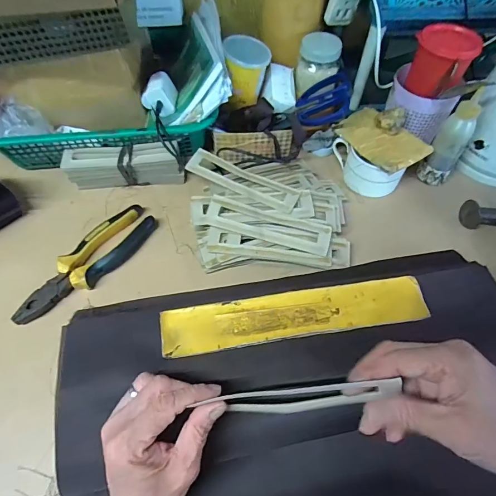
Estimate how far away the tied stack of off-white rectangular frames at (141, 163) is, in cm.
50.7
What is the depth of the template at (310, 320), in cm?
35.4
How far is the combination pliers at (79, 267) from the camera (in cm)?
44.2
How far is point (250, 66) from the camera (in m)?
0.49
